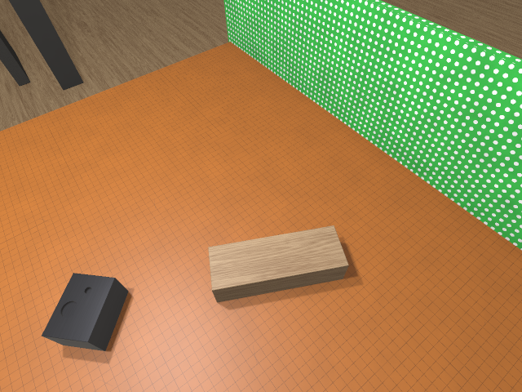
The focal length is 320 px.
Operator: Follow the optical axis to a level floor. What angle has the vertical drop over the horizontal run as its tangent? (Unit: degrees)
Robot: 53°
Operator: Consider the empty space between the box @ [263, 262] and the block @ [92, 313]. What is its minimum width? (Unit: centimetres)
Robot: 16 centimetres
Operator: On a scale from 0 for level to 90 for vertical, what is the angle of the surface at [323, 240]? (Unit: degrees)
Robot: 0°
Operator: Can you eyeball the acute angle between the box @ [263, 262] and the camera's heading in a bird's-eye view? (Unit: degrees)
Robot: 82°
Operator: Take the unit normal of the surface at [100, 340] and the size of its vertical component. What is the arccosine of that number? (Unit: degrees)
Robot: 90°
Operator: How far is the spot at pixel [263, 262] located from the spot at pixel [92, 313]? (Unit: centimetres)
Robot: 29 centimetres
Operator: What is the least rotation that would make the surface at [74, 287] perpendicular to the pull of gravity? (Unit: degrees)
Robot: 0°
